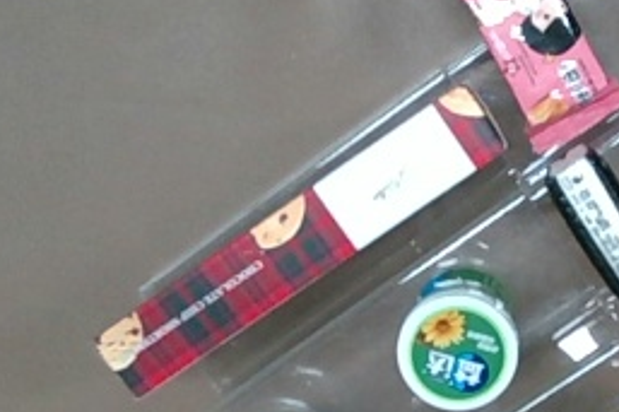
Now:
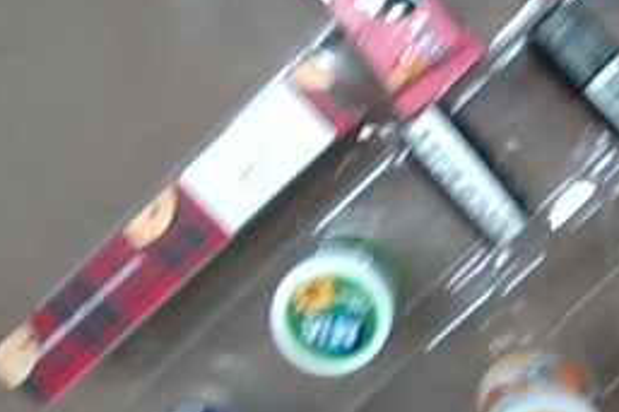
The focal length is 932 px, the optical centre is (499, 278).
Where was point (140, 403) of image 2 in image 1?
[234, 404]
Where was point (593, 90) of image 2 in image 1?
out of view
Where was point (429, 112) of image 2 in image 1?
[581, 158]
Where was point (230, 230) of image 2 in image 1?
[357, 246]
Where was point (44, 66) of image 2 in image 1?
[181, 53]
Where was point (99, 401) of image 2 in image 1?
[183, 392]
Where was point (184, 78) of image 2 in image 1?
[317, 83]
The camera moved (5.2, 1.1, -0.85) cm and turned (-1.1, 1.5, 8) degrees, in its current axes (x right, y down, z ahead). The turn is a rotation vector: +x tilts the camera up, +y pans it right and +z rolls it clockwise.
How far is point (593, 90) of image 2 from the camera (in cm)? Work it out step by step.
Match in image 1: out of view, so can't triangulate
Depth ≈ 44.0 cm
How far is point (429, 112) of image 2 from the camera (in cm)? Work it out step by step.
Match in image 1: (581, 158)
Lens distortion: small
With the camera's turn undone = (581, 158) rotated by (1.1, -1.5, -8) degrees = (538, 131)
Shift in x = 538 - 429 = 109 px
Pixels from centre = 538 - 499 = 39 px
Depth = (focal length × move right - pixels from centre × move ahead) / shift = (932 × 5.2 - 39 × (-0.85)) / 109 = (4846.4 - (-33.15)) / 109 = 4879.55 / 109 = 44.8 cm
